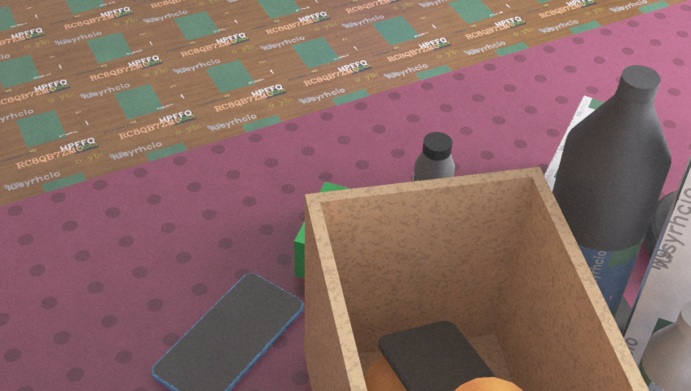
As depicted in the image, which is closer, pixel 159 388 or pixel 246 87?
pixel 159 388

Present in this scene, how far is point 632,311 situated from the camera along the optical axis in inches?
35.85

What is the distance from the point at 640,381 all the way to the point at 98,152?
5.279 feet

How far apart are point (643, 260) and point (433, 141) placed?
10.41 inches

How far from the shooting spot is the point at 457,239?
846 mm

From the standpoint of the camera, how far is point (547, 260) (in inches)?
31.30

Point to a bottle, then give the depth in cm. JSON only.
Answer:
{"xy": [614, 179], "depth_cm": 78.3}

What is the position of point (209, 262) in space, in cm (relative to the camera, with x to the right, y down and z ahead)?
(-14.3, 7.1, 102.0)

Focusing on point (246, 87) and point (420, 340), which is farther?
point (246, 87)

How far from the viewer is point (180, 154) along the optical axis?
113.5 centimetres

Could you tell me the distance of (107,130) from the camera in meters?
2.133

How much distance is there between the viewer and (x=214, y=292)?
0.992 metres

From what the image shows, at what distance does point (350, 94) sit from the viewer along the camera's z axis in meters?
2.249

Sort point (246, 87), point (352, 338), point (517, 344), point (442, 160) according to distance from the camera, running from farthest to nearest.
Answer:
point (246, 87) > point (442, 160) > point (517, 344) > point (352, 338)

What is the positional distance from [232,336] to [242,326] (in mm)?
16

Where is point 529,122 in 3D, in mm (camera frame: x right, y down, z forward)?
(226, -90, 1195)

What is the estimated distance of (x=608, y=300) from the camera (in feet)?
2.930

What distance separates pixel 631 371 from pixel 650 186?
0.593ft
